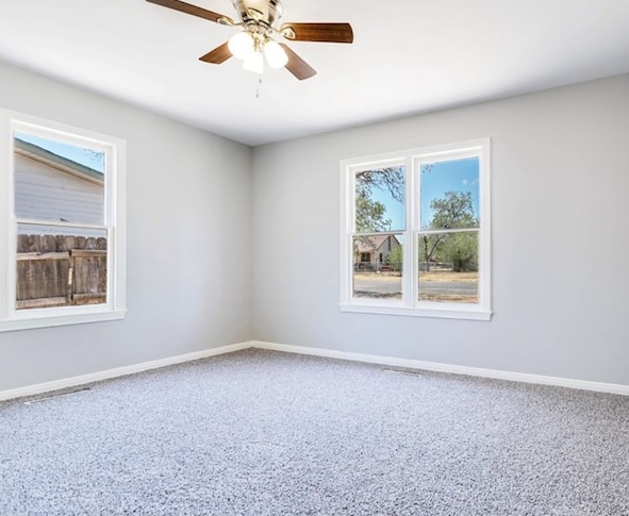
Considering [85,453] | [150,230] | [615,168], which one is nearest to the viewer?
[85,453]

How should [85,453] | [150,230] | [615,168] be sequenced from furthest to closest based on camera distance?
[150,230] → [615,168] → [85,453]

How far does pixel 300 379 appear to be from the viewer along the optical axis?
13.2 feet

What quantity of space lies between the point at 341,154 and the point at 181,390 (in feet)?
10.2

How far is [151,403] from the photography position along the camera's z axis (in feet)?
10.8

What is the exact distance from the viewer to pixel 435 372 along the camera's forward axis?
4.24 metres

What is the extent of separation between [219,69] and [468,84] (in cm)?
217

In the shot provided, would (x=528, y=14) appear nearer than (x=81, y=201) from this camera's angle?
Yes

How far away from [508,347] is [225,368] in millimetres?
2844

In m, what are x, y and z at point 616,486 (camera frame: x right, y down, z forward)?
(1.48, 1.12, 2.03)

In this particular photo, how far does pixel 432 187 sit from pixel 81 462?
3862 mm

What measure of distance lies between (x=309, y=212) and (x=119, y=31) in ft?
9.27

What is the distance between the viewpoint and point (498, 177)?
160 inches

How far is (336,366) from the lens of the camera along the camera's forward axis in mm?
4536

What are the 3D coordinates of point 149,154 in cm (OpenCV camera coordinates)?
(-175, -110, 449)

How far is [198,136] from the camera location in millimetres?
5026

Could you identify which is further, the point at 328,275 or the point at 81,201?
the point at 328,275

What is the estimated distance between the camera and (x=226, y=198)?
5.37m

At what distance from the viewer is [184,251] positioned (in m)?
4.86

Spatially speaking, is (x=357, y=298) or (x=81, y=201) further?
(x=357, y=298)

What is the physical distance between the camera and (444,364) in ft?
14.1

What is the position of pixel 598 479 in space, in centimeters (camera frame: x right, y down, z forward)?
(144, 112, 210)

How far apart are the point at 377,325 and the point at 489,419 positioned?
1.91 m
